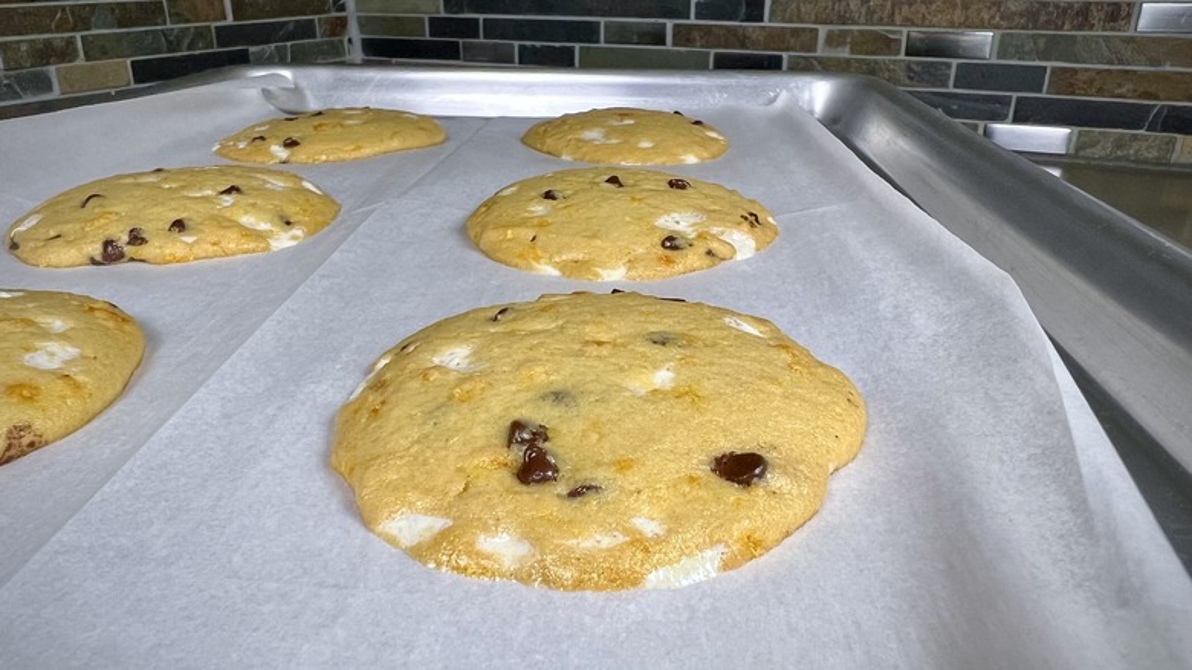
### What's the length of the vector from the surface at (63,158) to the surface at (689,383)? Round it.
0.19 metres

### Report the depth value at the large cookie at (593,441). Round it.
0.24 metres

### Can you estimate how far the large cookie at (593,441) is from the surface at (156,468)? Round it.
0.08 metres

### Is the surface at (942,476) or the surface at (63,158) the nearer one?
the surface at (942,476)

